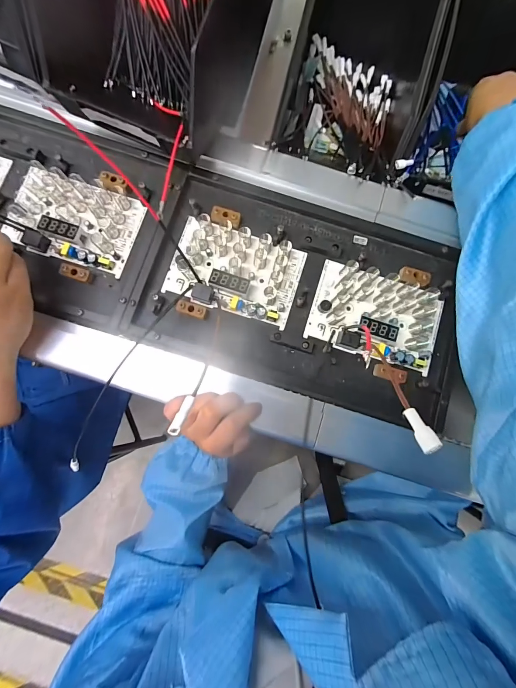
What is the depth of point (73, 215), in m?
0.32
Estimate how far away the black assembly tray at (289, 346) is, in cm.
32.5
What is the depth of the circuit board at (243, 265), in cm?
32.5
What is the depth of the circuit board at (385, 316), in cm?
32.2
